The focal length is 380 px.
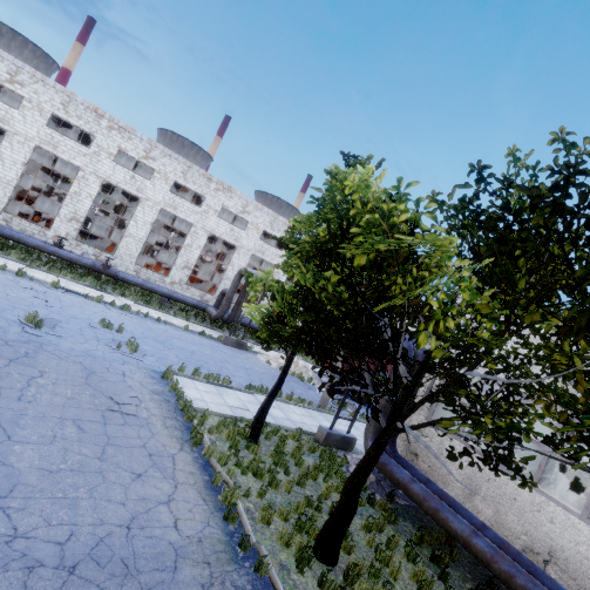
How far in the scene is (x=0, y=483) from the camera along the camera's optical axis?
257 inches

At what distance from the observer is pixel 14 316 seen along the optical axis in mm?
14023

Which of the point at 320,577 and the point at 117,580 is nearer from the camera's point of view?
the point at 117,580

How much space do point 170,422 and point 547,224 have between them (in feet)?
34.9

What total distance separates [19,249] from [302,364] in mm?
19135

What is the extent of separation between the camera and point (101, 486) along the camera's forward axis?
7.50 m

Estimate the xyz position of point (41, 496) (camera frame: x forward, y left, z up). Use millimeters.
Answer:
(6643, 4319, -3443)

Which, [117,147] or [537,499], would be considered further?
[117,147]

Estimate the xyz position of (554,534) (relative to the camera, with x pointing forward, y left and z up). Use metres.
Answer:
(10.10, -7.05, -6.49)

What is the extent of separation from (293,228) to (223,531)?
26.3 feet

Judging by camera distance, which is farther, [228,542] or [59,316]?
[59,316]

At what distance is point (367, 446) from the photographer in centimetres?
1327

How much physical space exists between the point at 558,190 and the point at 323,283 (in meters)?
4.33

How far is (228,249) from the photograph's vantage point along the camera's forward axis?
5266 cm

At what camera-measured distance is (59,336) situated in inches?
547

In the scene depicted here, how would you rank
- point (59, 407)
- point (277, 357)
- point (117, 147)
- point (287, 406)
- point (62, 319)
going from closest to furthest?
point (59, 407) → point (62, 319) → point (287, 406) → point (277, 357) → point (117, 147)

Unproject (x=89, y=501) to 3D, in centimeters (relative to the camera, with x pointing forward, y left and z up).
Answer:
(700, 370, -373)

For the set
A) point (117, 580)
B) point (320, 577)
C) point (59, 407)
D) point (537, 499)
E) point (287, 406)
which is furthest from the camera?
point (287, 406)

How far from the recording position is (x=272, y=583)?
22.7 ft

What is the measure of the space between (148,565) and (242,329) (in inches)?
1079

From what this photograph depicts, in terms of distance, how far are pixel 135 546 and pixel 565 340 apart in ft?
25.3

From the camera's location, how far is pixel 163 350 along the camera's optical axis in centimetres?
1805

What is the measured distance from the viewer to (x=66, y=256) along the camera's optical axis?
24928mm
